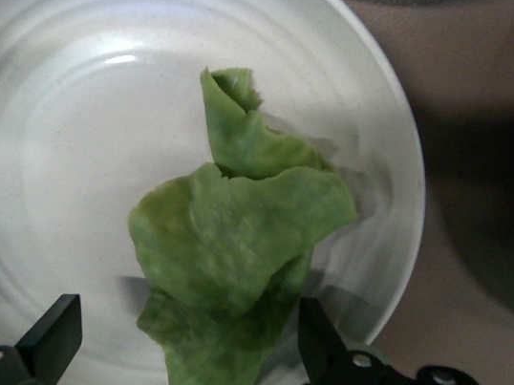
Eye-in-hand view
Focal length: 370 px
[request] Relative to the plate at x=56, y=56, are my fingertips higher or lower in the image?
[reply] lower
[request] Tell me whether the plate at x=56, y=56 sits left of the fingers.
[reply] yes
